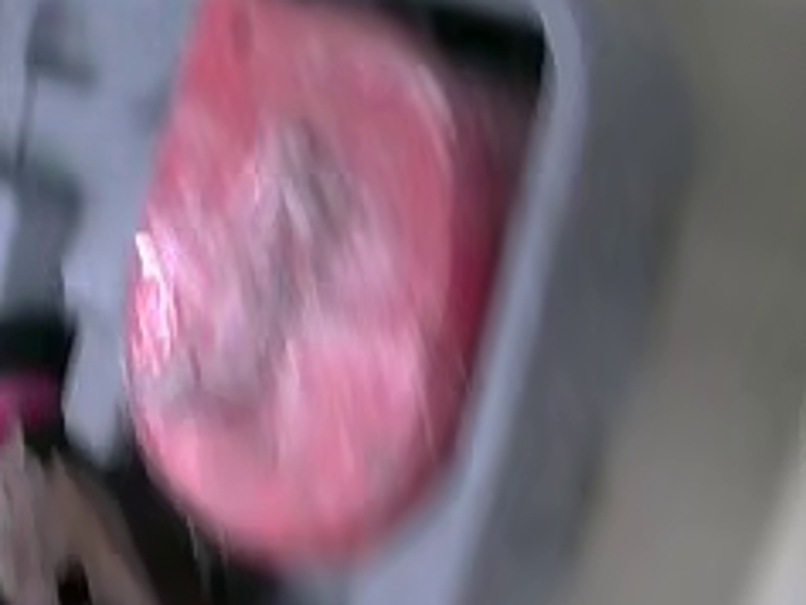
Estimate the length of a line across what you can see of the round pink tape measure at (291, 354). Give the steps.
Actual span: about 5.6 cm
Opposite edges: (241, 555), (377, 11)
Span in pixels = sqrt((377 - 241)^2 + (555 - 11)^2) = 561 px
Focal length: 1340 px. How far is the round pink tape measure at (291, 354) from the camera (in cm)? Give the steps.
Distance from the camera = focal length * actual span / span in pixels = 1340 * 5.6 / 561 = 13.4 cm
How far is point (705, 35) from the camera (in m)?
0.11
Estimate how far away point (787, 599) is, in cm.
10.4
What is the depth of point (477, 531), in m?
0.12
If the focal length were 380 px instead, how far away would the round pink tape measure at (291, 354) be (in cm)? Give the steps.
Distance from the camera = focal length * actual span / span in pixels = 380 * 5.6 / 561 = 3.8 cm
